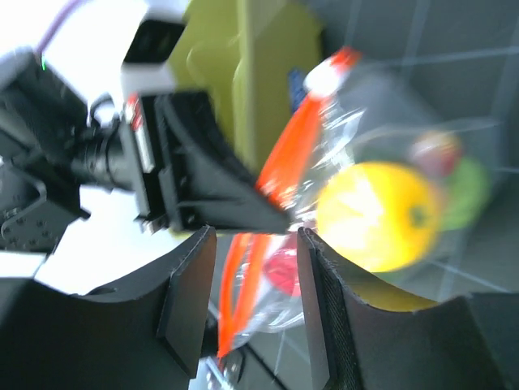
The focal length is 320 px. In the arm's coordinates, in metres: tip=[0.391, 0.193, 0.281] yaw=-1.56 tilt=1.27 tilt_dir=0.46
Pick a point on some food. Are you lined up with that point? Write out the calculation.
Food: at (377, 207)
Spot straight below the gripper: (367, 237)
Offset right in the picture ≈ 0.010 m
Offset up in the picture ≈ 0.018 m
Picture right, in the arm's axes = (cos(yaw), sin(yaw)) = (cos(-1.56), sin(-1.56)) = (0.011, -1.000)
Picture up, in the arm's axes = (-sin(yaw), cos(yaw)) = (1.000, 0.011)
Move = offset right · picture right + offset up · picture up = 0.010 · (0.011, -1.000) + 0.018 · (1.000, 0.011) = (0.018, -0.010) m
Goal = tip + move = (0.391, 0.193) + (0.018, -0.010) = (0.409, 0.183) m
Distance to move = √(0.018² + (-0.010)²) = 0.021 m
Lined up (within 0.02 m)? 0.021 ≥ 0.02, so no
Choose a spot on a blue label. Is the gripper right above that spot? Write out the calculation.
Blue label: at (296, 76)
Spot straight below the gripper: (367, 237)
Offset right in the picture ≈ -0.152 m
Offset up in the picture ≈ 0.206 m
Picture right, in the arm's axes = (cos(yaw), sin(yaw)) = (cos(-1.56), sin(-1.56)) = (0.011, -1.000)
Picture up, in the arm's axes = (-sin(yaw), cos(yaw)) = (1.000, 0.011)
Move = offset right · picture right + offset up · picture up = -0.152 · (0.011, -1.000) + 0.206 · (1.000, 0.011) = (0.204, 0.154) m
Goal = tip + move = (0.391, 0.193) + (0.204, 0.154) = (0.595, 0.347) m
Distance to move = √(0.204² + 0.154²) = 0.256 m
Lined up (within 0.02 m)? 0.256 ≥ 0.02, so no
